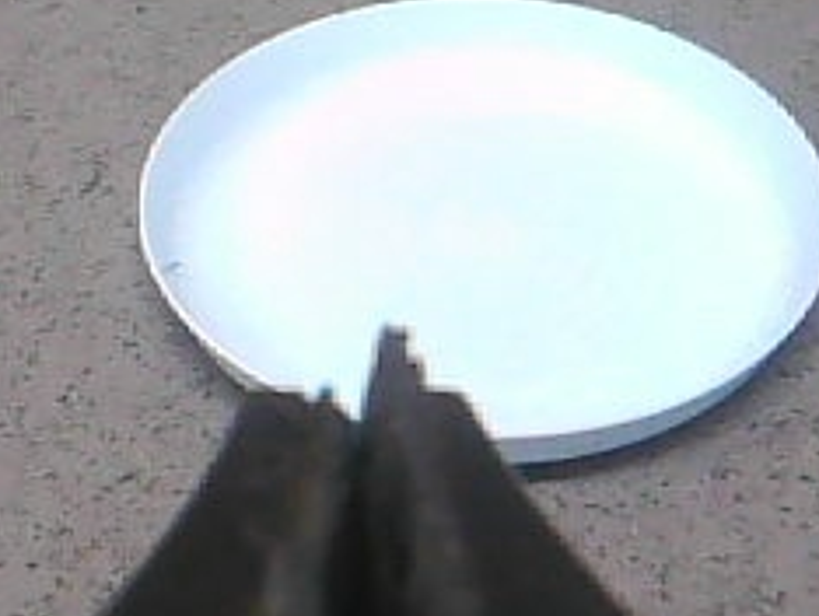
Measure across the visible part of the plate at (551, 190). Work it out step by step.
True size ~ 18.0 cm
Opposite edges: (168, 123), (807, 308)
Size in pixels = sqrt((807 - 168)**2 + (308 - 123)**2) = 665 px
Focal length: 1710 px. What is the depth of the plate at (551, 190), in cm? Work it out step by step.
Depth = focal length * true size / size in pixels = 1710 * 18.0 / 665 = 46.3 cm
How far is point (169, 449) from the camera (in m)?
0.411
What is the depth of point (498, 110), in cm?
51.5
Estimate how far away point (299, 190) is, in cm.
48.6
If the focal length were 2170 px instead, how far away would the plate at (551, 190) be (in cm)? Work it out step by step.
Depth = focal length * true size / size in pixels = 2170 * 18.0 / 665 = 58.7 cm
